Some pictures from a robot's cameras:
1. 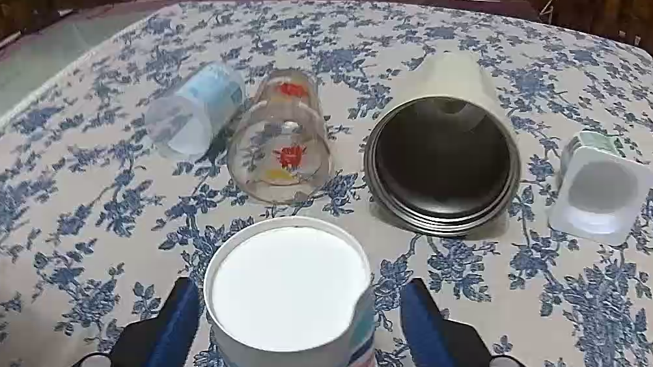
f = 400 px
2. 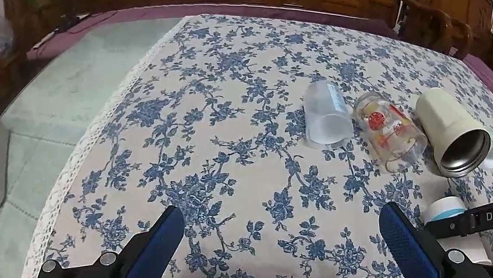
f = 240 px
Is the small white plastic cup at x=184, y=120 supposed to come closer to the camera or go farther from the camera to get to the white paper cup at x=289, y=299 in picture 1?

closer

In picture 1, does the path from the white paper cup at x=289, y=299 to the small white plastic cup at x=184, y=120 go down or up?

up

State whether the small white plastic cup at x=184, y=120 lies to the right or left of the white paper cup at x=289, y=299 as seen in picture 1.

left

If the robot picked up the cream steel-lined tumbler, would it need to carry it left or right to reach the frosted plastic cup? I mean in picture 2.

left

